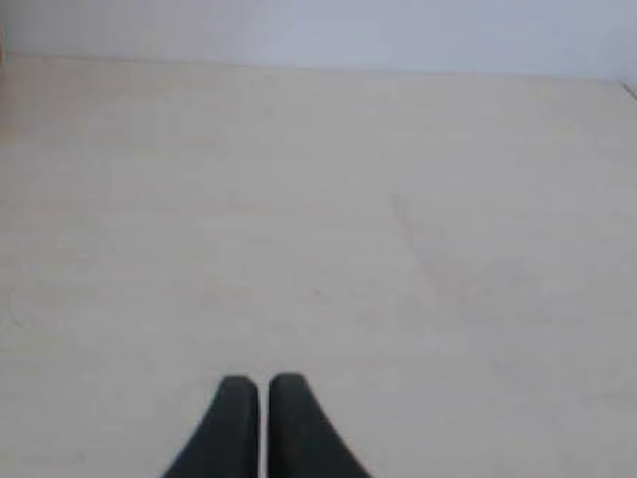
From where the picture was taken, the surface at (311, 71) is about 69.6 cm away.
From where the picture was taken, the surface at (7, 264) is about 41.6 cm away.
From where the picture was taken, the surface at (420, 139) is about 59.9 cm away.
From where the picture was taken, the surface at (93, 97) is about 60.8 cm away.
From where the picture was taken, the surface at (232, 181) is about 51.6 cm away.
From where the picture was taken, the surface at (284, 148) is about 56.6 cm away.
